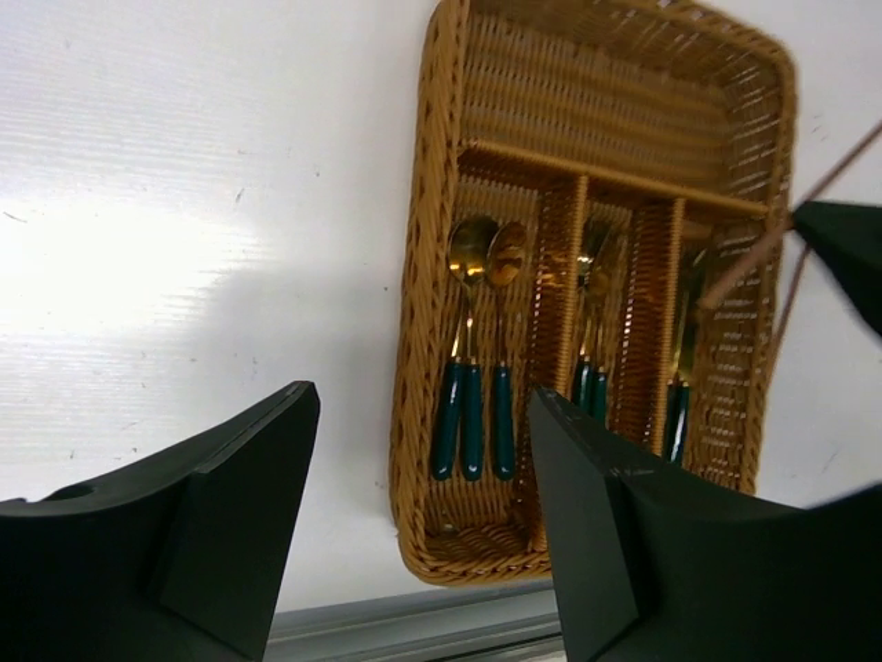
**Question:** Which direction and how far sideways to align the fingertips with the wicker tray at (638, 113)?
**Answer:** Right by 0.159 m.

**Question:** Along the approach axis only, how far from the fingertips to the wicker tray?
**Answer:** 0.323 m.

